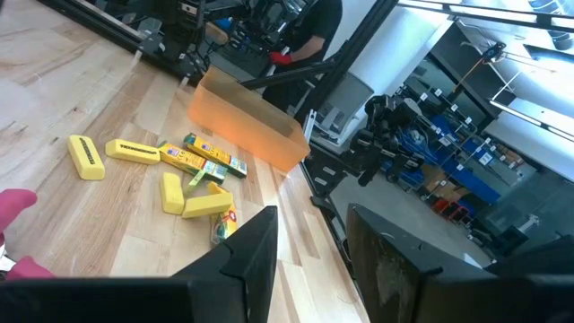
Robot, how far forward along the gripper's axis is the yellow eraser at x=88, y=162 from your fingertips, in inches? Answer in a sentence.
The remaining forward travel before the fingers are even with the yellow eraser at x=88, y=162 is 7.2 inches.
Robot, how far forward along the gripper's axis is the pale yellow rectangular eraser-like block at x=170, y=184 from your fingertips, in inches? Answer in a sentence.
The remaining forward travel before the fingers are even with the pale yellow rectangular eraser-like block at x=170, y=184 is 8.8 inches.
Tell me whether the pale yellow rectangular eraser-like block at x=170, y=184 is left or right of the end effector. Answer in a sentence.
Relative to the gripper, the pale yellow rectangular eraser-like block at x=170, y=184 is on the left.
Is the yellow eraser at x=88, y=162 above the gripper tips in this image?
Yes.
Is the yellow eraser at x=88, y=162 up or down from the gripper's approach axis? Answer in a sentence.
In the gripper's own frame, pointing straight at the yellow eraser at x=88, y=162 requires the gripper to move down.
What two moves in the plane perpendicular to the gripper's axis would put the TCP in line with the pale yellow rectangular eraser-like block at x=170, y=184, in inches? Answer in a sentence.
The in-plane displacement from the gripper axis to the pale yellow rectangular eraser-like block at x=170, y=184 amounts to 6.1 inches to the left and 3.4 inches down.
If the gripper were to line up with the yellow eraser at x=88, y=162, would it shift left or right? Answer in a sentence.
Relative to the end effector, the yellow eraser at x=88, y=162 falls on the left.
